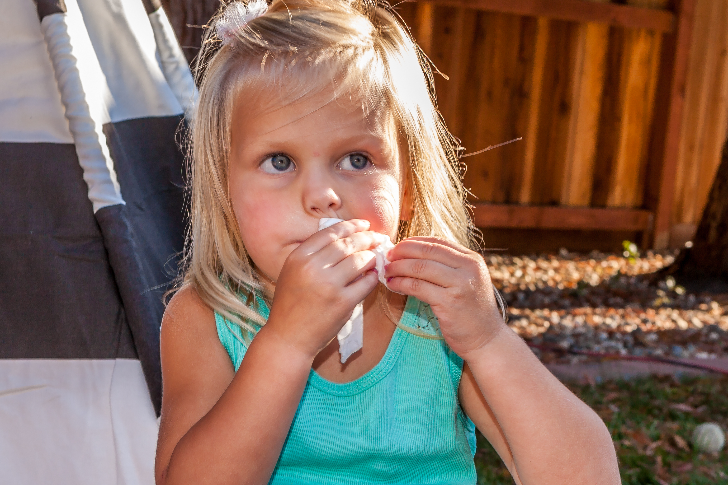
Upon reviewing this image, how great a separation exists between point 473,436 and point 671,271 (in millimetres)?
4817

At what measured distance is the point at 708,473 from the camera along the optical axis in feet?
11.3

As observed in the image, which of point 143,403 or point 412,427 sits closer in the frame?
point 412,427

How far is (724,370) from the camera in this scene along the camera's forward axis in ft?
15.0

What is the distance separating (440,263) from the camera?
1308mm

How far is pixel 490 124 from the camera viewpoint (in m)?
6.61

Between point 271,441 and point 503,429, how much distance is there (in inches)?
11.5

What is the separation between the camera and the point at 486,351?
1.35 m

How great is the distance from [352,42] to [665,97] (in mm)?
5939

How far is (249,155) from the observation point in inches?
56.8

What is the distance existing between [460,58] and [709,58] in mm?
1928

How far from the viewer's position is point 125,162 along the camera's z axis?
1996 mm

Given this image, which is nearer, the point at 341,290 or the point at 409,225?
the point at 341,290

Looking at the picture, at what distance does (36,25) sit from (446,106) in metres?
4.58

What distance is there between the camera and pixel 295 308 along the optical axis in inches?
50.6

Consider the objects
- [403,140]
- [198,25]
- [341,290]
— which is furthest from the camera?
[198,25]

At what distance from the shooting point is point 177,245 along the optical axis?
2.08 metres

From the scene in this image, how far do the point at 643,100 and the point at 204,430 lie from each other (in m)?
6.21

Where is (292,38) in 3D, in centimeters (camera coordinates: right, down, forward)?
(-10, -27, 148)

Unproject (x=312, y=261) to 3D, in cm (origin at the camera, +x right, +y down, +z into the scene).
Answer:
(-6, 2, 129)

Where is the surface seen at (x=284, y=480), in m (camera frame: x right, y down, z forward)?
(-0.10, 0.31, 1.44)

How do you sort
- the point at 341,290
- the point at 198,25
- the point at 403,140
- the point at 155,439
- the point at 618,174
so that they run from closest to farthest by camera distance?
the point at 341,290
the point at 403,140
the point at 155,439
the point at 198,25
the point at 618,174

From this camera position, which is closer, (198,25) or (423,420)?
(423,420)
